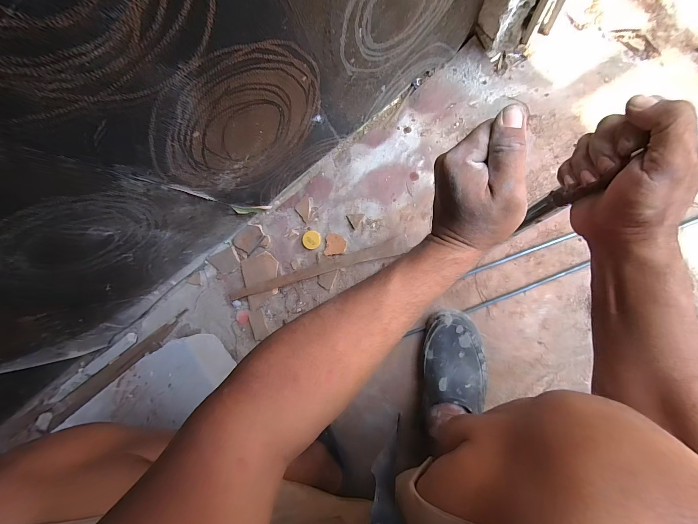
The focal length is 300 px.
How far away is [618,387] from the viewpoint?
28.1 cm

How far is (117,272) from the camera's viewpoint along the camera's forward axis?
557 mm

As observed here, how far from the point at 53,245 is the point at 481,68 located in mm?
746

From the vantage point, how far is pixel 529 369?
546 mm

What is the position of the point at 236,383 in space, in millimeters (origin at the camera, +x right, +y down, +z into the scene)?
(-87, 94, 231)

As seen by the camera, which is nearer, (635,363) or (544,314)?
(635,363)

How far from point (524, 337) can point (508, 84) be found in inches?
18.35

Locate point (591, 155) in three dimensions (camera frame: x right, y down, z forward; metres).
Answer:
(0.226, -0.100, 0.279)

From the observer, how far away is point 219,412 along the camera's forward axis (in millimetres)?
215

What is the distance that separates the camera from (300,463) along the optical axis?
52.5 centimetres

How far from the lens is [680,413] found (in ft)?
0.799

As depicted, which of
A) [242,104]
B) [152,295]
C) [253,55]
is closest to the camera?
[253,55]

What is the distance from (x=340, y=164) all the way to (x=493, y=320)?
0.431m

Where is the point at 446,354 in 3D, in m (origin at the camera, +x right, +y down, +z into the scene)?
(0.173, 0.166, 0.533)

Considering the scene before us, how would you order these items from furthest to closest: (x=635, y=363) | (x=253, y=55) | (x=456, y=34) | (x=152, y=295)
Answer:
(x=152, y=295) > (x=456, y=34) > (x=253, y=55) > (x=635, y=363)

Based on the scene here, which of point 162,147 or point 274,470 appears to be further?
point 162,147

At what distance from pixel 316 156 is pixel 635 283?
522 millimetres

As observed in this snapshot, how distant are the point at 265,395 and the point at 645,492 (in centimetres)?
21.2

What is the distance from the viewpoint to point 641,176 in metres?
0.235

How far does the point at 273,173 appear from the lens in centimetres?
56.6

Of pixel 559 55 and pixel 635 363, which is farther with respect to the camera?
pixel 559 55

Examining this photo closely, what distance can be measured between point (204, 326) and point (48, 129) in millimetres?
514

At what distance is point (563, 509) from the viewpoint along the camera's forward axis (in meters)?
0.133
